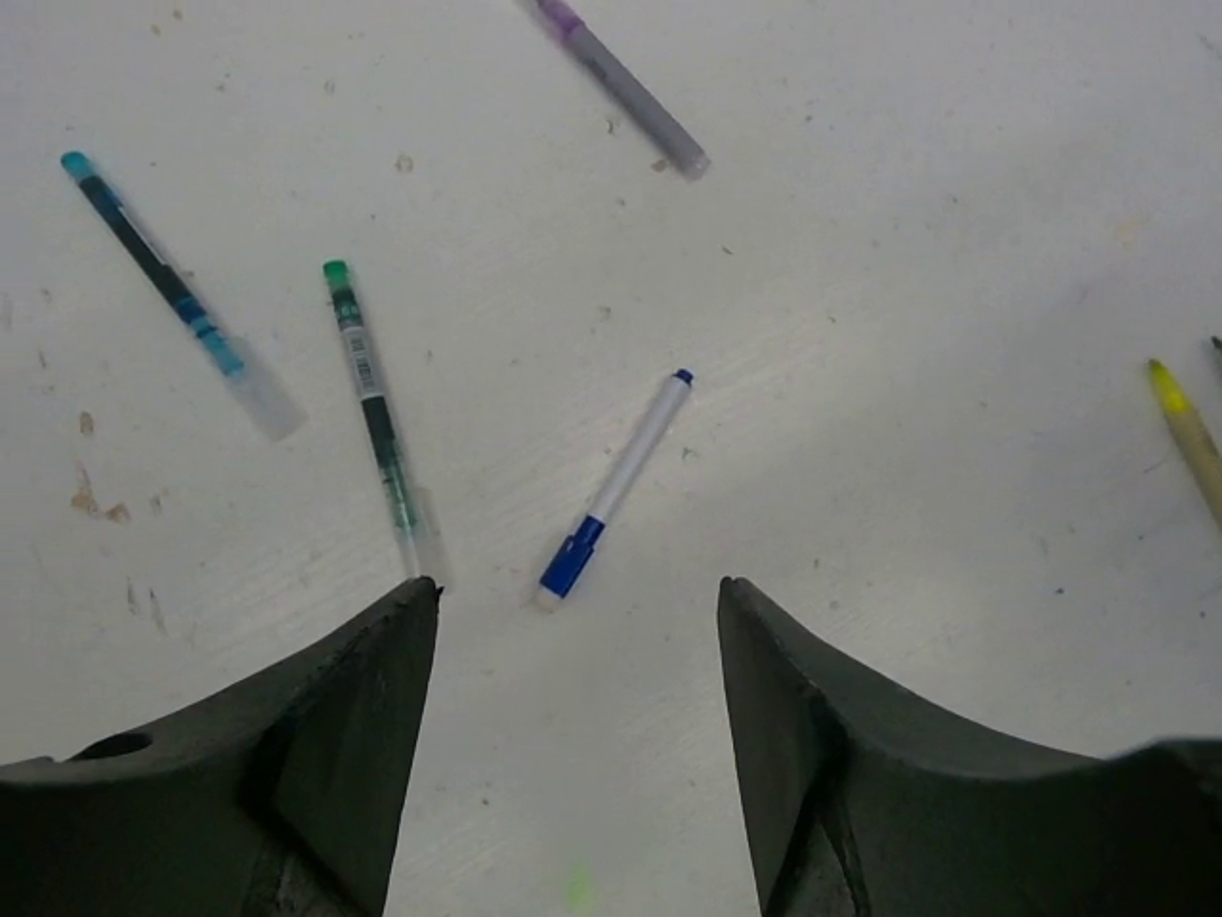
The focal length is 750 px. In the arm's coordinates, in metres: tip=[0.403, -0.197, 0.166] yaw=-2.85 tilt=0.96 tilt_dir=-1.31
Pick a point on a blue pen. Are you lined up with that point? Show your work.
Blue pen: pixel (249, 381)
Going straight down, the gripper lands at: (577, 571)
Gap right in the picture ≈ -0.132 m
Gap up in the picture ≈ 0.075 m
Picture right, in the arm's axes = (cos(yaw), sin(yaw)) = (cos(-2.85), sin(-2.85)) = (-0.958, -0.287)
Picture up, in the arm's axes = (-sin(yaw), cos(yaw)) = (0.287, -0.958)
Move = gap right × picture right + gap up × picture up = -0.132 × (-0.958, -0.287) + 0.075 × (0.287, -0.958) = (0.148, -0.034) m
Target = tip + move = (0.403, -0.197) + (0.148, -0.034) = (0.551, -0.231) m
Distance to move = √(0.148² + (-0.034)²) = 0.152 m
Lined up (within 0.02 m)? 0.152 ≥ 0.02, so no
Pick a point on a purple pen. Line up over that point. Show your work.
Purple pen: pixel (680, 148)
Going straight down, the gripper lands at: (577, 571)
Gap right in the picture ≈ 0.042 m
Gap up in the picture ≈ 0.178 m
Picture right, in the arm's axes = (cos(yaw), sin(yaw)) = (cos(-2.85), sin(-2.85)) = (-0.958, -0.287)
Picture up, in the arm's axes = (-sin(yaw), cos(yaw)) = (0.287, -0.958)
Move = gap right × picture right + gap up × picture up = 0.042 × (-0.958, -0.287) + 0.178 × (0.287, -0.958) = (0.011, -0.183) m
Target = tip + move = (0.403, -0.197) + (0.011, -0.183) = (0.414, -0.380) m
Distance to move = √(0.011² + (-0.183)²) = 0.183 m
Already lined up (within 0.02 m)? 0.183 ≥ 0.02, so no
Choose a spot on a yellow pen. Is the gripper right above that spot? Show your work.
Yellow pen: pixel (1186, 425)
Going straight down, the gripper lands at: (577, 571)
Gap right in the picture ≈ 0.268 m
Gap up in the picture ≈ 0.064 m
Picture right, in the arm's axes = (cos(yaw), sin(yaw)) = (cos(-2.85), sin(-2.85)) = (-0.958, -0.287)
Picture up, in the arm's axes = (-sin(yaw), cos(yaw)) = (0.287, -0.958)
Move = gap right × picture right + gap up × picture up = 0.268 × (-0.958, -0.287) + 0.064 × (0.287, -0.958) = (-0.238, -0.138) m
Target = tip + move = (0.403, -0.197) + (-0.238, -0.138) = (0.165, -0.335) m
Distance to move = √((-0.238)² + (-0.138)²) = 0.275 m
Lined up (within 0.02 m)? 0.275 ≥ 0.02, so no
